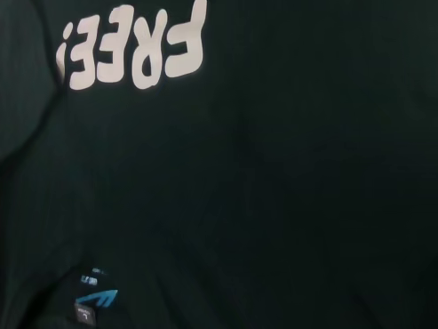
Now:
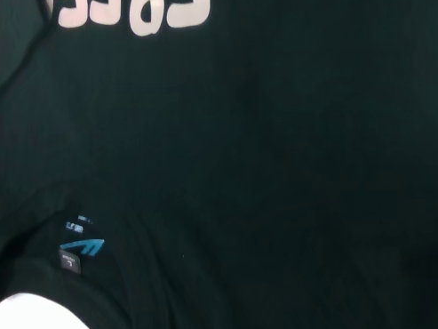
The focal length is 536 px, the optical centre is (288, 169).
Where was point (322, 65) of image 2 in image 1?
[308, 94]
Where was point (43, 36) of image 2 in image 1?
[57, 100]
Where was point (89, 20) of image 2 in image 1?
[96, 80]
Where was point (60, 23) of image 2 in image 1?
[72, 86]
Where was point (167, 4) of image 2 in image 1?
[164, 57]
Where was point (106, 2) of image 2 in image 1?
[110, 61]
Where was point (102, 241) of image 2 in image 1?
[116, 291]
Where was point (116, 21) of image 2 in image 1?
[120, 78]
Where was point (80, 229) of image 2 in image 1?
[94, 282]
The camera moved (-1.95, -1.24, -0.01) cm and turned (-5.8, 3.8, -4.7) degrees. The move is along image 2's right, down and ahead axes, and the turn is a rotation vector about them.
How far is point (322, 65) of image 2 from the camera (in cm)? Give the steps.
Same point in image 1: (308, 94)
Lens distortion: small
Corrected for the turn = (308, 94) rotated by (5.8, -3.8, 4.7) degrees = (281, 38)
Disparity in x = 281 - 322 = -41 px
Pixels from centre = 281 - 288 = -7 px
Depth = (focal length * move right - pixels from centre * move ahead) / disparity = (536 * (-1.95) - (-7) * (-0.01)) / (-41) = (-1045.2 - 0.07) / (-41) = -1045.27 / (-41) = 25.5 cm
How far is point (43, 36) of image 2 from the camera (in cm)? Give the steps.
Same point in image 1: (57, 100)
Lens distortion: small
Corrected for the turn = (57, 100) rotated by (5.8, -3.8, 4.7) degrees = (17, 19)
Disparity in x = 17 - 43 = -26 px
Pixels from centre = 17 - 288 = -271 px
Depth = (focal length * move right - pixels from centre * move ahead) / disparity = (536 * (-1.95) - (-271) * (-0.01)) / (-26) = (-1045.2 - 2.71) / (-26) = -1047.91 / (-26) = 40.3 cm
